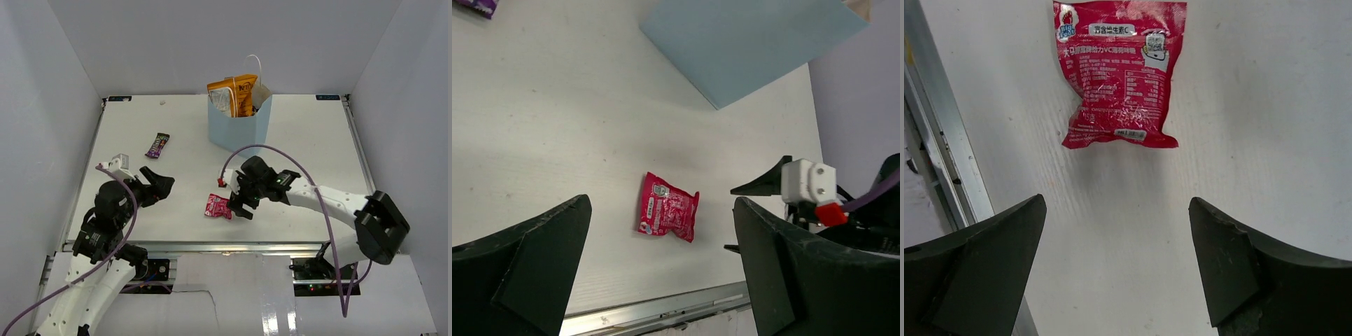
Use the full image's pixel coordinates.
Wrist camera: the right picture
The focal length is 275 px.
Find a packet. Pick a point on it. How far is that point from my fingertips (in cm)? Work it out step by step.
Where the fingertips would meet: pixel (1116, 202), depth ~ 14.9 cm
Packet: pixel (1121, 73), depth ~ 18.2 cm
Forward = object depth - fingertip depth = 18.2 - 14.9 = 3.3 cm
Right of the fingertips ~ 0.2 cm
Down from the fingertips ~ -8.2 cm
Straight-line distance = sqrt(forward**2 + right**2 + down**2) = sqrt(3.3**2 + 0.2**2 + (-8.2)**2) = 8.8 cm
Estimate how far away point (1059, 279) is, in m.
0.235
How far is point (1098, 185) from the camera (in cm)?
21.7
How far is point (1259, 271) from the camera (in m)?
0.071
